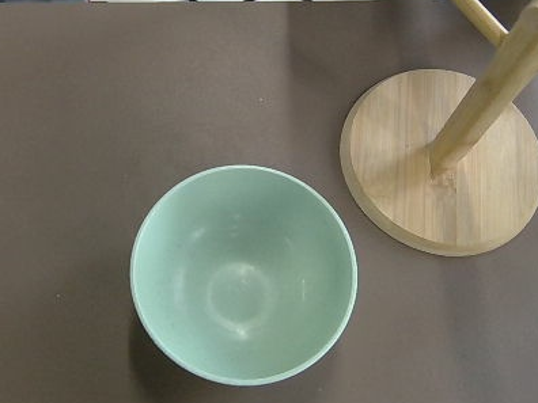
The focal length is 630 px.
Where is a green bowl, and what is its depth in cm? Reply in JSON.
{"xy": [243, 262], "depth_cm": 41.7}
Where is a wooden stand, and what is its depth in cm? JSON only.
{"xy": [443, 167], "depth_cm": 44.9}
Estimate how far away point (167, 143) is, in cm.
46.6
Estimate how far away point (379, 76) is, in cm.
49.8
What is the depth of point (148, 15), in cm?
51.2
